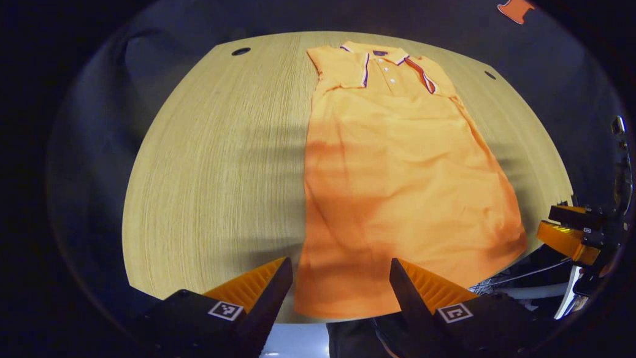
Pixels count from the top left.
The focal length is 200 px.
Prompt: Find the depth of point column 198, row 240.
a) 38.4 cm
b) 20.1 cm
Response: b

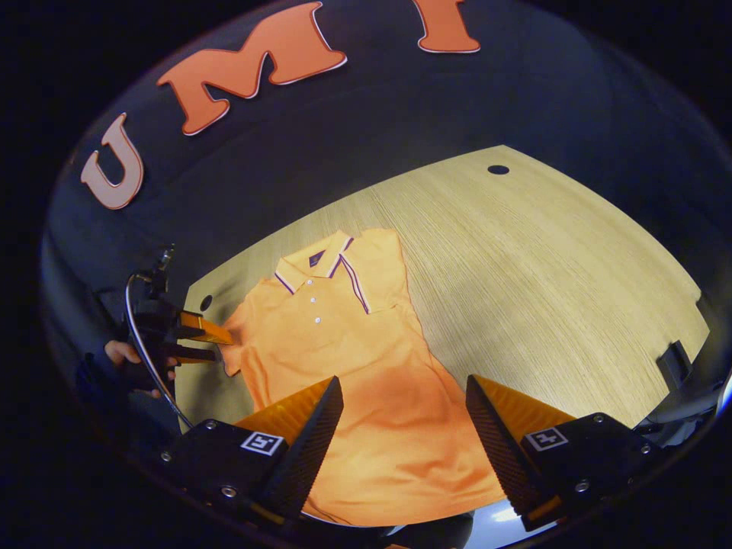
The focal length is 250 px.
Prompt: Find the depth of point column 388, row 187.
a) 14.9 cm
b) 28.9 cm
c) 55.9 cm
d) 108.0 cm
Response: c

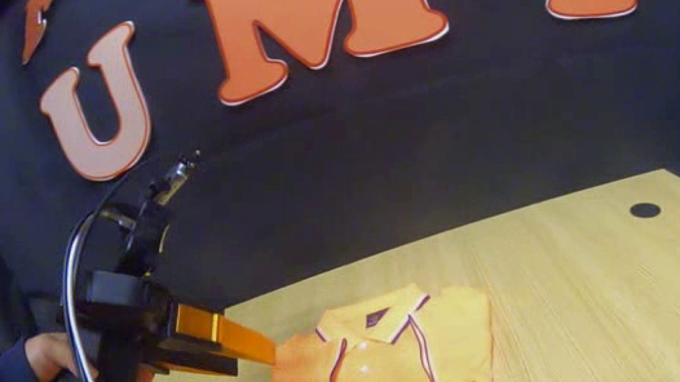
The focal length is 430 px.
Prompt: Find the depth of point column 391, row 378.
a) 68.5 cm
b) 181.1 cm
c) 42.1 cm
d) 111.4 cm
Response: c

